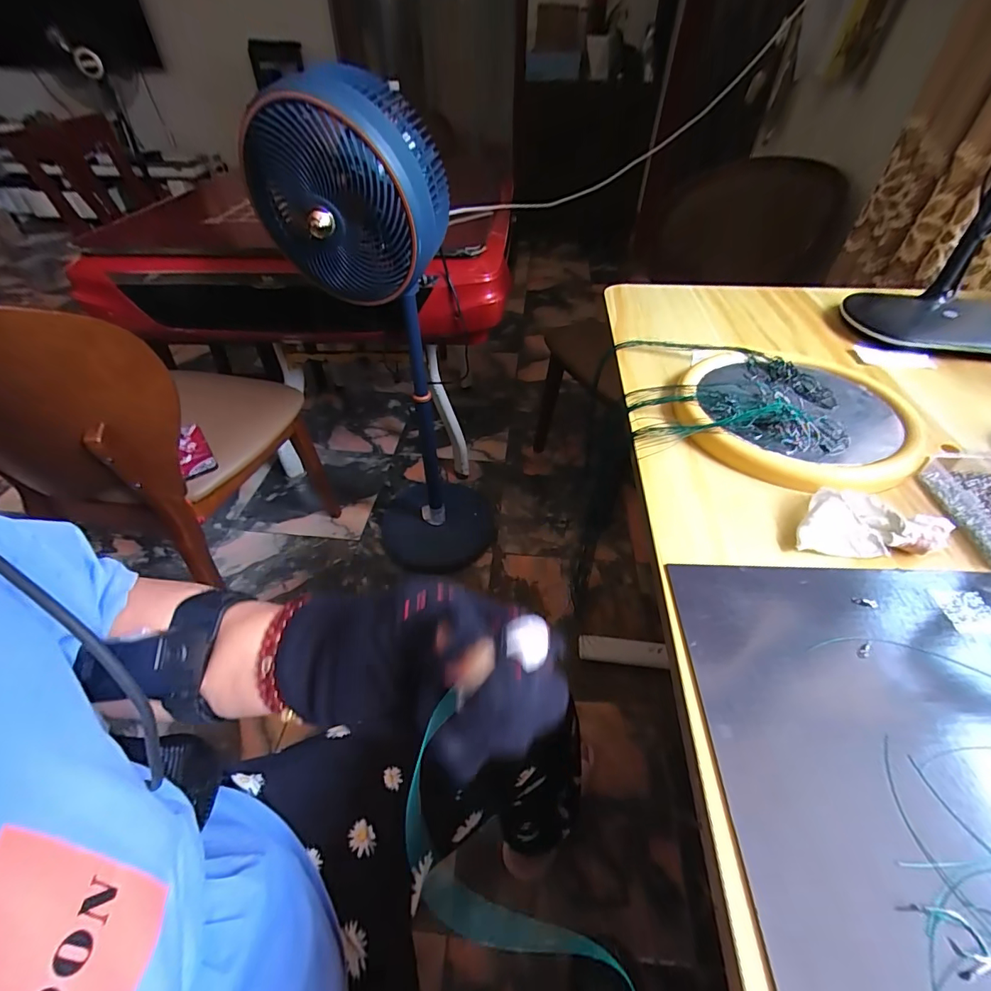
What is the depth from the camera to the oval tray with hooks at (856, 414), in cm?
37.3
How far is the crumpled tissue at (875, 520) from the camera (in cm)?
29.0
